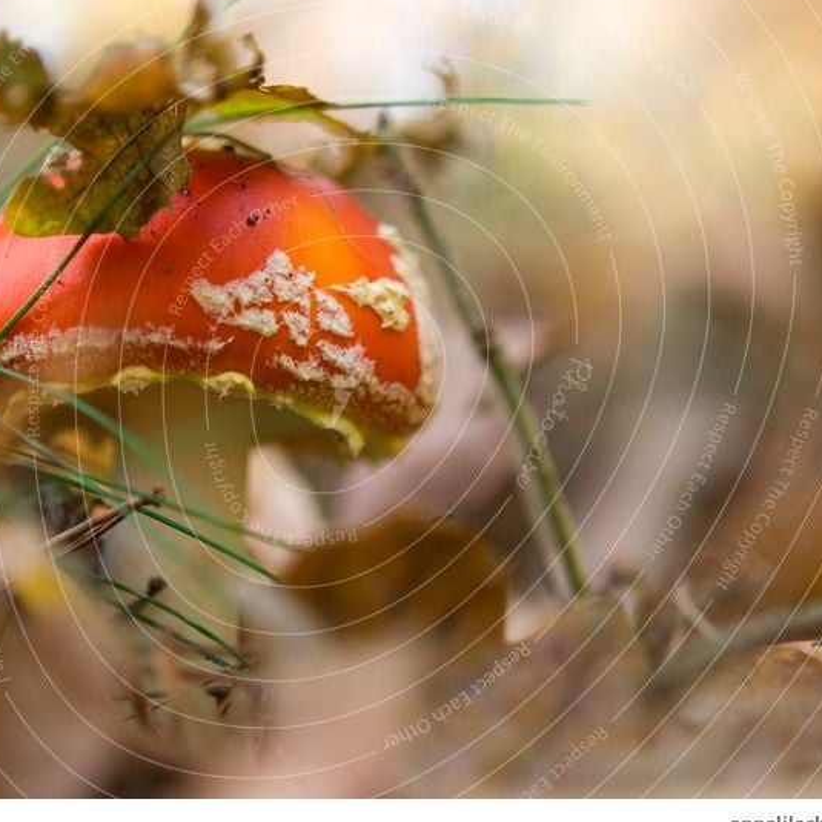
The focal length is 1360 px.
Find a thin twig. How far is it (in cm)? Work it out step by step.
Location: (497, 367)
Edges: (386, 143), (586, 583)
Apparent size = sqrt((586 - 386)^2 + (583 - 143)^2) = 483 px
Actual size ≈ 8.5 cm
Distance = focal length * actual size / apparent size = 1360 * 8.5 / 483 = 23.9 cm
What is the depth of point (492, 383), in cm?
24.1
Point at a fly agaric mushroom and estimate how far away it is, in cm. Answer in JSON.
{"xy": [214, 343], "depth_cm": 20.1}
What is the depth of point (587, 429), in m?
0.246
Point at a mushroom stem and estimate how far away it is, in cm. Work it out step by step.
Location: (198, 484)
Edges: (180, 383), (195, 641)
Apparent size = sqrt((195 - 180)^2 + (641 - 383)^2) = 258 px
Actual size ≈ 4.3 cm
Distance = focal length * actual size / apparent size = 1360 * 4.3 / 258 = 22.7 cm
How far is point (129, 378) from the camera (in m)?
0.206
